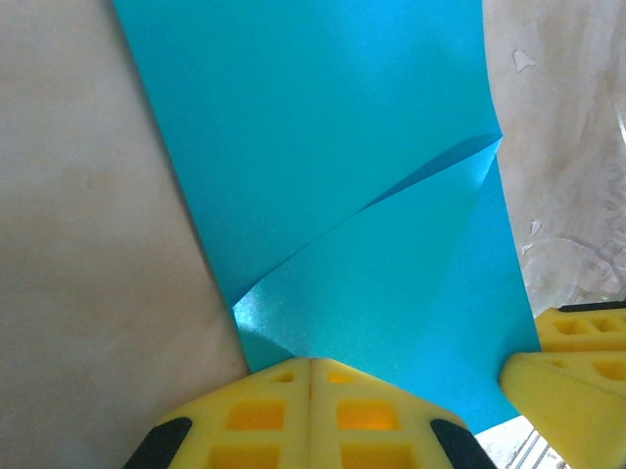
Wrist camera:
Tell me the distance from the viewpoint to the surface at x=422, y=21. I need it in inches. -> Looks like 4 inches.
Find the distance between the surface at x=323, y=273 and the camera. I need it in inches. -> 4 inches from the camera.
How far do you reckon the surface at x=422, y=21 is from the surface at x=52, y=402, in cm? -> Straight line: 11 centimetres.
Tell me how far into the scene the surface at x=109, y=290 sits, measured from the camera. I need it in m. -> About 0.06 metres.
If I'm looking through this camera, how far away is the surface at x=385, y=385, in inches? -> Depth: 3 inches.
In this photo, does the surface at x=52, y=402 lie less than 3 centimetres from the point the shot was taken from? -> No
